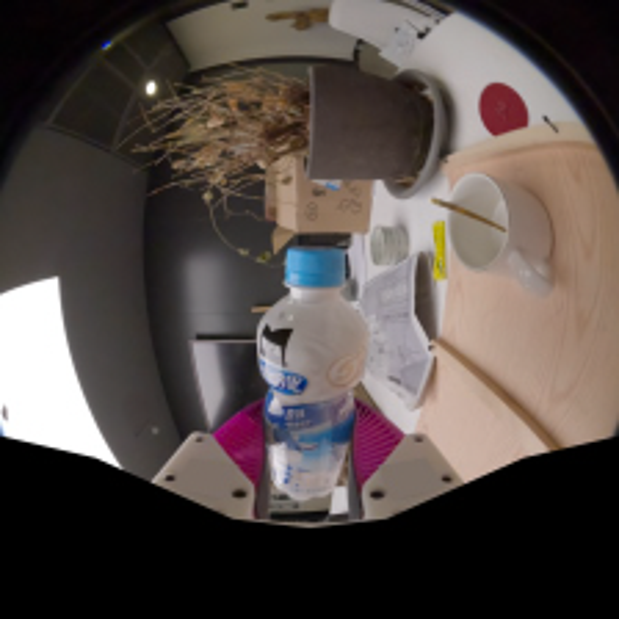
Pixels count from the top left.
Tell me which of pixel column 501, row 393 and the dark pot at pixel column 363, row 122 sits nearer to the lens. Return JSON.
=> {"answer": "pixel column 501, row 393"}
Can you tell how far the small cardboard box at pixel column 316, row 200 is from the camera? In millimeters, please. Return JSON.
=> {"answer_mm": 622}
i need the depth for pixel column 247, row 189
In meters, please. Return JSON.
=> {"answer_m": 2.18}
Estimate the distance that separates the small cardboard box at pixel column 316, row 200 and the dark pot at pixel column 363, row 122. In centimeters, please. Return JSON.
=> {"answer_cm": 39}
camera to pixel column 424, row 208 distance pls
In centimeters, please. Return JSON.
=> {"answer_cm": 36}
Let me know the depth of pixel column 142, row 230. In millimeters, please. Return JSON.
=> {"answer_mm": 2207}
